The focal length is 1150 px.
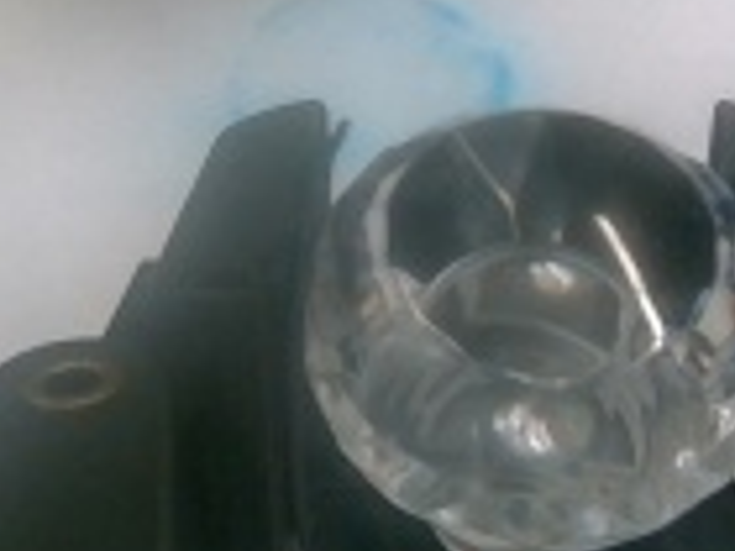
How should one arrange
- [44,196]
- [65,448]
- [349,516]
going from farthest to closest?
[44,196], [349,516], [65,448]

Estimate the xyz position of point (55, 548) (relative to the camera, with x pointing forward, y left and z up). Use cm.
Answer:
(6.0, 1.6, -1.4)

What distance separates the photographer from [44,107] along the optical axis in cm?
19.6

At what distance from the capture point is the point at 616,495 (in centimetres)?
7.7

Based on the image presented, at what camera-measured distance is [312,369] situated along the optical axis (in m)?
0.083

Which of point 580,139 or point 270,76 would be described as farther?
point 270,76

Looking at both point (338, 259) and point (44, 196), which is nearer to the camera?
point (338, 259)

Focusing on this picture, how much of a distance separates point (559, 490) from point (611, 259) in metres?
0.017

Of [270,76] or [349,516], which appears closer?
[349,516]

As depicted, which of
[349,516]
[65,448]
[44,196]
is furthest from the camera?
[44,196]

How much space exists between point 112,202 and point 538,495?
12.2cm

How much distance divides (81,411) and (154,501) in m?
0.010

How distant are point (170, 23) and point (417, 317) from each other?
0.461ft

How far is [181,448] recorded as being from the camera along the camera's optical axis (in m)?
0.077

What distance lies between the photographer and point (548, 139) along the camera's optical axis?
8.7cm

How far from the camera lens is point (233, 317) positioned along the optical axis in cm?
7.6

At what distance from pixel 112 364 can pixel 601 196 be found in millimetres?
37

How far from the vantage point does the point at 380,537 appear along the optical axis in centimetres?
9.4

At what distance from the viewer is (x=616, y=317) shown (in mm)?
80

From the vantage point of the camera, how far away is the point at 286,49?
7.90 inches

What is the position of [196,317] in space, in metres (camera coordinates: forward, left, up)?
(0.076, 0.011, -0.003)

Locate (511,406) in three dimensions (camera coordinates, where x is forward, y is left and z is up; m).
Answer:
(0.077, -0.010, -0.009)
